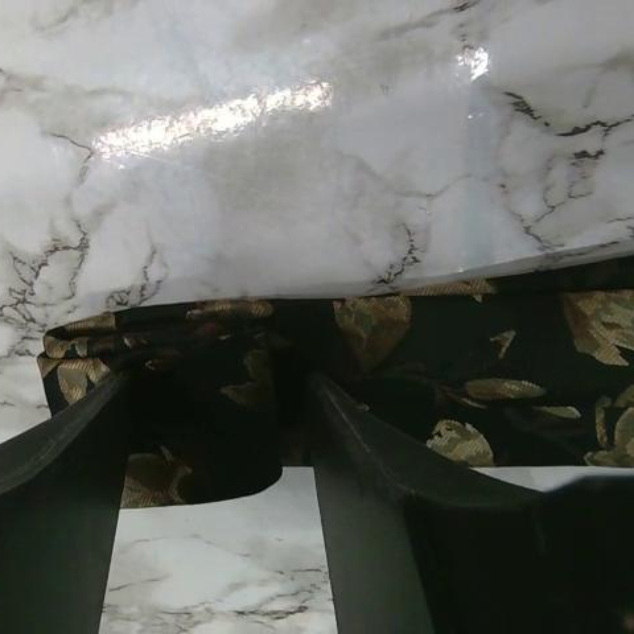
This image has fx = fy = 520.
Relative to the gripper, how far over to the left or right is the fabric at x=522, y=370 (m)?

0.082 right

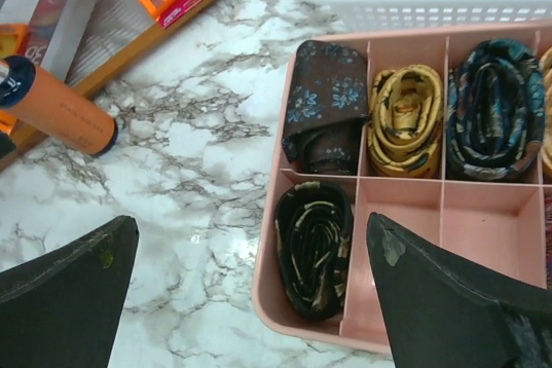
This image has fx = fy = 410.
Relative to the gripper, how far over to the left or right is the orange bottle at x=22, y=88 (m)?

0.221 left

